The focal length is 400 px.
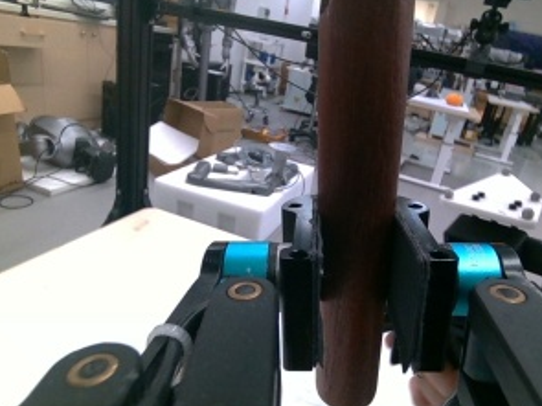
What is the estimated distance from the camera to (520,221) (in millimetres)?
189

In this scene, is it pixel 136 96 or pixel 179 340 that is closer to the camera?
pixel 179 340

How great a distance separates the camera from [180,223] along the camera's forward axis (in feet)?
2.468

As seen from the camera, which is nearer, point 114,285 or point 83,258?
point 114,285

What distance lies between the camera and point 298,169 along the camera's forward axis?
2.404 meters

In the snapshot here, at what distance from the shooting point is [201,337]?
0.201 ft

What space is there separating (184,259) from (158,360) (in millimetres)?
558

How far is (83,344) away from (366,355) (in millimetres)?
408

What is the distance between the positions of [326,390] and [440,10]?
17.336 feet

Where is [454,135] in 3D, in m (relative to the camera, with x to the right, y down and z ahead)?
(1.569, -0.582, 3.263)

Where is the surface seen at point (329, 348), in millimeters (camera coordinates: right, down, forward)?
(16, 40, 108)

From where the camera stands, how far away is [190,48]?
3.526m

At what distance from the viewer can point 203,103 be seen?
2929 mm

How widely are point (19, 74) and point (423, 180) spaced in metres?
2.967

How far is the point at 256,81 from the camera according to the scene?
5.231 metres

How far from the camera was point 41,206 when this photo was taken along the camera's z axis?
2045 mm

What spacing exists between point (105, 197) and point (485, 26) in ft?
6.460

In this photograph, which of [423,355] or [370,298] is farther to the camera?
[370,298]

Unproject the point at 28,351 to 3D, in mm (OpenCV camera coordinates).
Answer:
(-240, 149, 419)

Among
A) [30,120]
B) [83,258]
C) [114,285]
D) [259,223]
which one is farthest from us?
[30,120]

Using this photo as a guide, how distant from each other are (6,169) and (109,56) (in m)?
1.461

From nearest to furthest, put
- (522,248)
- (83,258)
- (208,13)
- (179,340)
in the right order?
(179,340)
(522,248)
(83,258)
(208,13)

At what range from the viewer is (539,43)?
4.760 m
